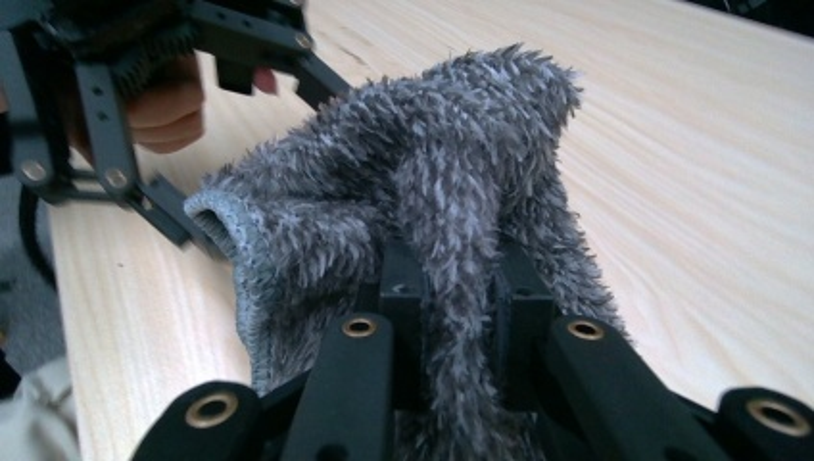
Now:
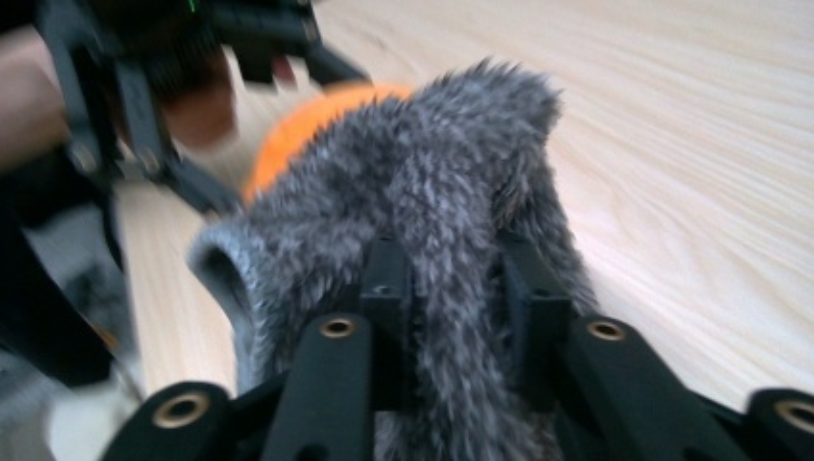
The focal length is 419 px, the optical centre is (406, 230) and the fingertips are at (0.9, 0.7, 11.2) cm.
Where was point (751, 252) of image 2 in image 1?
[707, 317]
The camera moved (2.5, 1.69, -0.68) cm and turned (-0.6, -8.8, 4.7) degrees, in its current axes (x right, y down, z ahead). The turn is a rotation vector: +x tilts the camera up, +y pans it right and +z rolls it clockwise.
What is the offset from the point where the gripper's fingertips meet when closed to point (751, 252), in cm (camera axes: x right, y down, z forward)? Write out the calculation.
In image 1: (707, 317)
Lens distortion: small
Corrected for the turn = (707, 317) rotated by (0.6, 8.8, -4.7) degrees = (824, 293)
Disparity in x = 824 - 751 = 73 px
Pixels from centre = 824 - 406 = 418 px
Depth = (focal length * move right - pixels from centre * move ahead) / disparity = (419 * 2.5 - 418 * (-0.68)) / 73 = (1047.5 - (-284.24)) / 73 = 1331.74 / 73 = 18.2 cm
Right of the camera: about 15.2 cm
Down from the camera: about 1.0 cm
From the fingertips = (right, down, depth) - fingertips = (15.2, 1.0, 18.2) - (0.9, 0.7, 11.2) = (14.3, 0.3, 7.0) cm
Would closing now pinch that exact spot? no
